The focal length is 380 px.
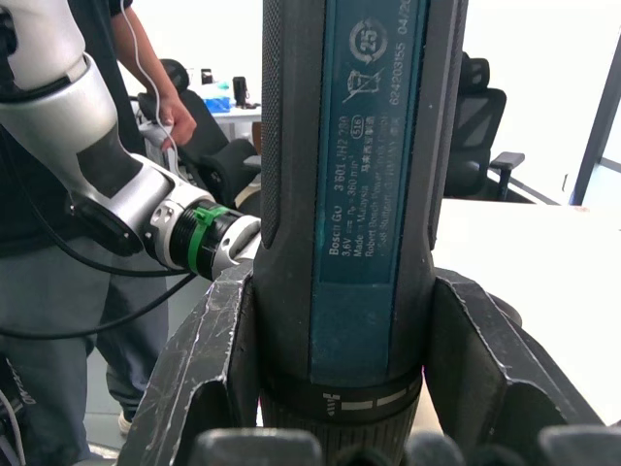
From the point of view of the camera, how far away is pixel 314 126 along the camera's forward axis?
0.203 ft

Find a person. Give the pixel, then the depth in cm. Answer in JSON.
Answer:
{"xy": [146, 67], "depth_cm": 79.4}

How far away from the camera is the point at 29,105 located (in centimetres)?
20.9

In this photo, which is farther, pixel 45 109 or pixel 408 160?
pixel 45 109

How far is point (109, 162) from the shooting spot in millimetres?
258

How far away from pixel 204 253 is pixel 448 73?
0.732ft

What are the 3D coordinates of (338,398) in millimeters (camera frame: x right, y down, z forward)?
(5, 33, 75)

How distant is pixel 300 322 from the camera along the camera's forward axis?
0.072 meters

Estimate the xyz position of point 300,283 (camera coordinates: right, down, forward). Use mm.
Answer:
(-2, 9, 70)

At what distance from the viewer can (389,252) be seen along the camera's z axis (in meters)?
0.067

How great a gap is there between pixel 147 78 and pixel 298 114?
0.874 m

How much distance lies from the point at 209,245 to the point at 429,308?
0.665 feet

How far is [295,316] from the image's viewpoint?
2.83 inches

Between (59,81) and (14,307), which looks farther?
(14,307)

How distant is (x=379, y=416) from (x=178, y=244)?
0.222m

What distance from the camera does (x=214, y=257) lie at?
0.254 m

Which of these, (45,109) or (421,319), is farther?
(45,109)

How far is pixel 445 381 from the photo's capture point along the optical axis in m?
0.072
